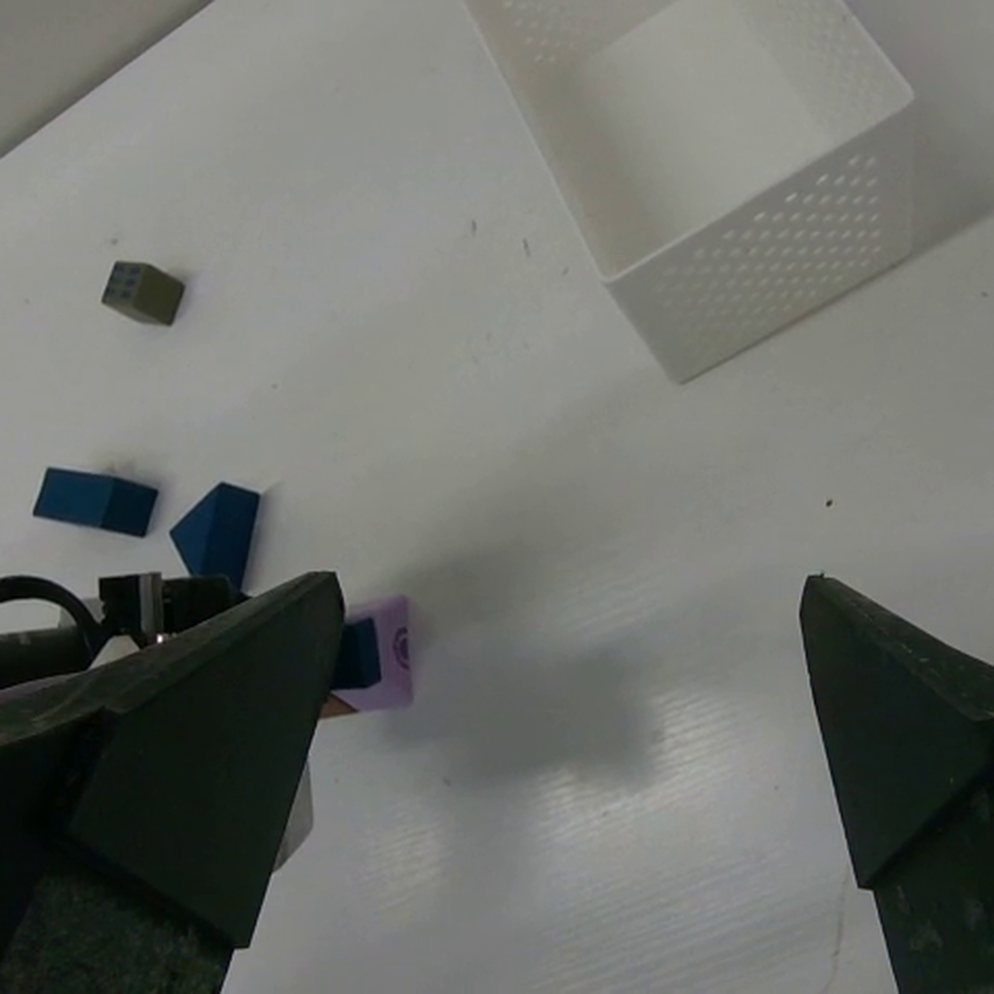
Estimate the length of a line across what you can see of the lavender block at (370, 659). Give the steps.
Real size ~ 5.0 cm
Endpoints: (368, 604), (373, 710)
Size in the image = sqrt((373 - 368)**2 + (710 - 604)**2) = 106 px
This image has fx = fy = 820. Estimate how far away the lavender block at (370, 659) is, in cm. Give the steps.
Distance = focal length * real size / size in the image = 820 * 5.0 / 106 = 38.7 cm
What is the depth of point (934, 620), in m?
0.315
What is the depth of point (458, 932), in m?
0.349
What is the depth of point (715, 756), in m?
0.330
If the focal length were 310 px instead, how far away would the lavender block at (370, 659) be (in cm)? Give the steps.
Distance = focal length * real size / size in the image = 310 * 5.0 / 106 = 14.6 cm
